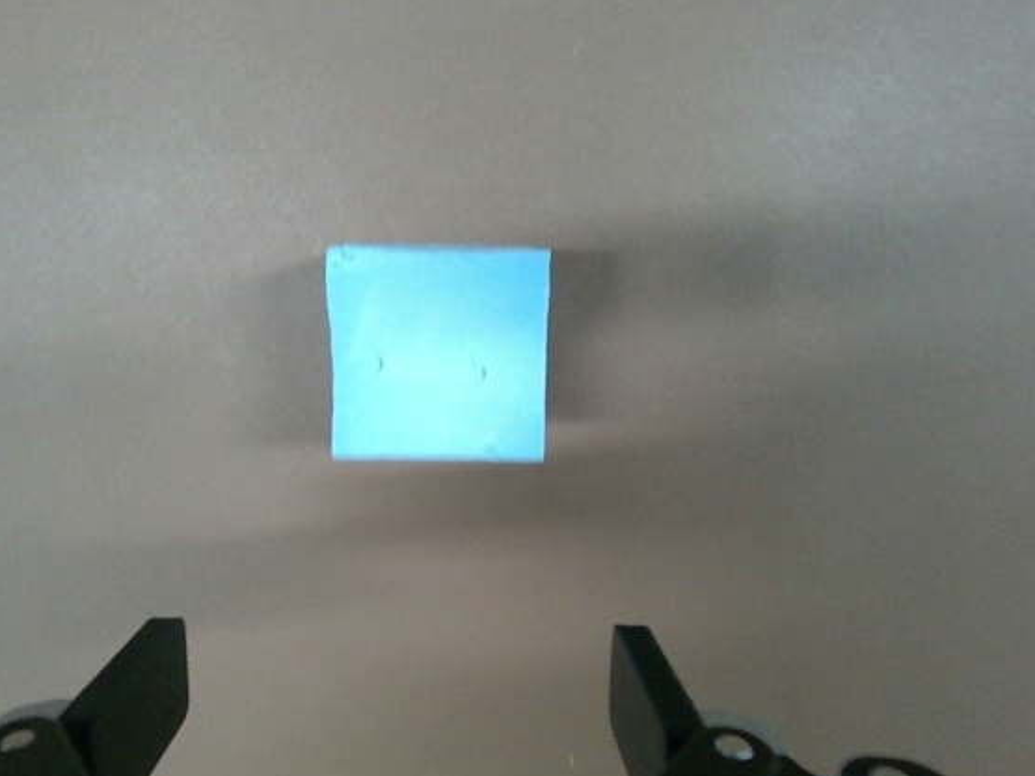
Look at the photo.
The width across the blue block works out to 58 mm.
